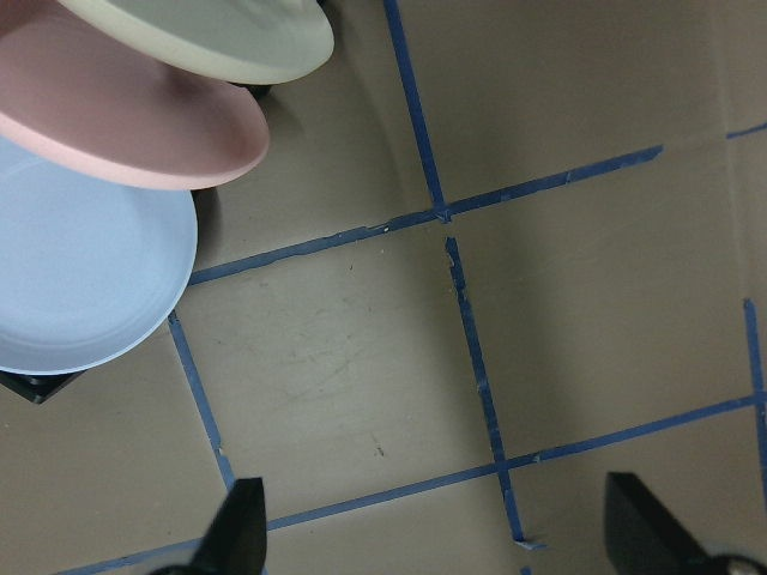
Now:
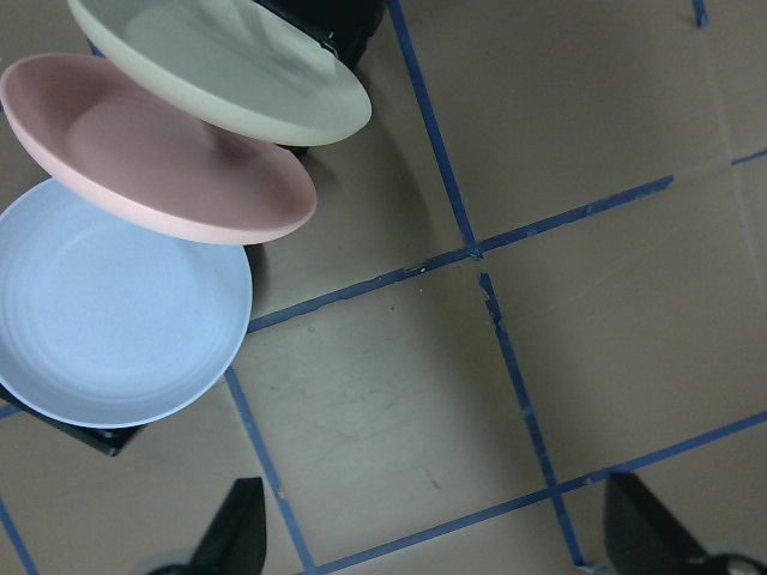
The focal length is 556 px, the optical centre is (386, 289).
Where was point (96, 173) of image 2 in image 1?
[0, 94]
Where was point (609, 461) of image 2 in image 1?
[563, 441]
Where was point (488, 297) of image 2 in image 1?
[453, 263]
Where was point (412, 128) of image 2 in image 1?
[385, 73]
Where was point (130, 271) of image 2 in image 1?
[67, 207]
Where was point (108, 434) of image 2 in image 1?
[35, 380]
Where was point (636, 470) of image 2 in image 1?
[590, 451]
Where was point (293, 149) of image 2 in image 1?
[249, 87]
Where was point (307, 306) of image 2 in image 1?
[259, 258]
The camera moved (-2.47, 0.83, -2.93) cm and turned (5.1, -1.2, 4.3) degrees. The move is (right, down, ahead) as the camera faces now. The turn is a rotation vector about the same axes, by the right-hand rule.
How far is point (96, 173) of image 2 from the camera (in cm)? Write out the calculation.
In image 1: (0, 94)
Lens distortion: small
Corrected for the turn = (0, 94) rotated by (-5.1, 1.2, -4.3) degrees = (15, 178)
Shift in x = 15 - 96 = -81 px
Pixels from centre = 15 - 386 = -371 px
Depth = (focal length * move right - pixels from centre * move ahead) / shift = (556 * (-2.47) - (-371) * (-2.93)) / (-81) = (-1373.32 - 1087.03) / (-81) = -2460.35 / (-81) = 30.4 cm
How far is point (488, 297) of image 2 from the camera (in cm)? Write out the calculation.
In image 1: (453, 263)
Lens distortion: small
Corrected for the turn = (453, 263) rotated by (-5.1, 1.2, -4.3) degrees = (465, 307)
Shift in x = 465 - 488 = -23 px
Pixels from centre = 465 - 386 = 79 px
Depth = (focal length * move right - pixels from centre * move ahead) / shift = (556 * (-2.47) - 79 * (-2.93)) / (-23) = (-1373.32 - (-231.47)) / (-23) = -1141.85 / (-23) = 49.6 cm
